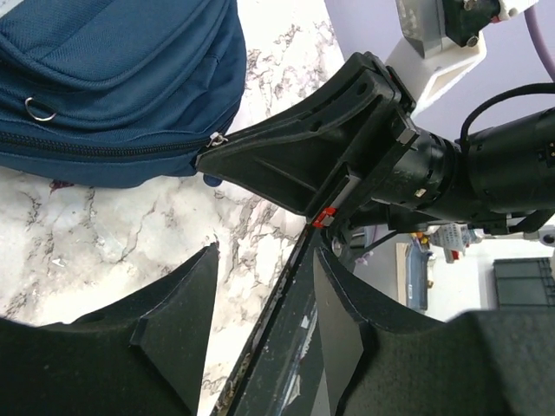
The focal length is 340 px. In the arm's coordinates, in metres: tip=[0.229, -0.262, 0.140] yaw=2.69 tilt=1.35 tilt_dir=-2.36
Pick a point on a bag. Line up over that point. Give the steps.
Bag: pixel (85, 114)
Spot straight below the gripper: (107, 274)
Gap right in the picture: about -0.049 m
Gap up in the picture: about 0.075 m
Picture right, in the arm's axes = (cos(yaw), sin(yaw)) = (cos(2.69), sin(2.69)) = (-0.900, 0.436)
Picture up, in the arm's axes = (-sin(yaw), cos(yaw)) = (-0.436, -0.900)
Move = gap right * picture right + gap up * picture up = -0.049 * (-0.900, 0.436) + 0.075 * (-0.436, -0.900) = (0.011, -0.089) m
New position = tip + move = (0.229, -0.262) + (0.011, -0.089) = (0.240, -0.351) m
Length of the move = sqrt(0.011^2 + (-0.089)^2) = 0.090 m
Already lined up (within 0.02 m)? 0.090 >= 0.02, so no
